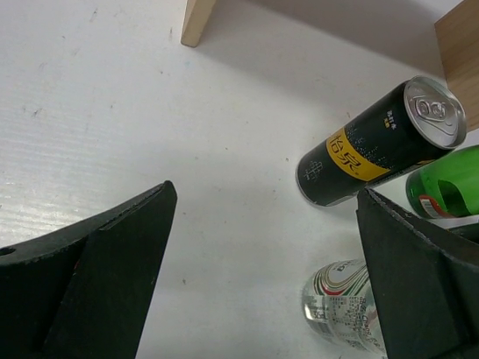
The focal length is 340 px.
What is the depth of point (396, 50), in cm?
47.8
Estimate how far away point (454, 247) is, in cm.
8.4
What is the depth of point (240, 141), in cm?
31.7
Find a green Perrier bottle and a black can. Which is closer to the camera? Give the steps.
Green Perrier bottle: pixel (475, 180), depth: about 32.1 cm
Black can: pixel (417, 123), depth: about 20.9 cm
Comparison: 20.9 < 32.1
Answer: black can
